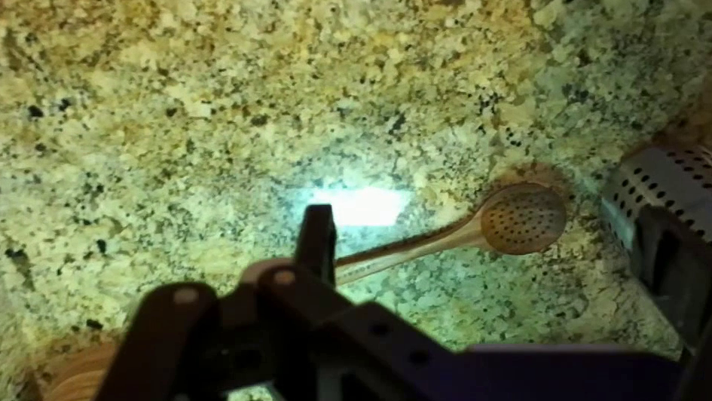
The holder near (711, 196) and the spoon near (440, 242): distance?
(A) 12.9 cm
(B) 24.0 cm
B
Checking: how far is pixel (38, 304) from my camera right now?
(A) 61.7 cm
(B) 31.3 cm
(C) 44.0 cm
A
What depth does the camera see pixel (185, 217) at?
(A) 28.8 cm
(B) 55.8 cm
B
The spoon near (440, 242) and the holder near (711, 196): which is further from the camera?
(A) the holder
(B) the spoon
B
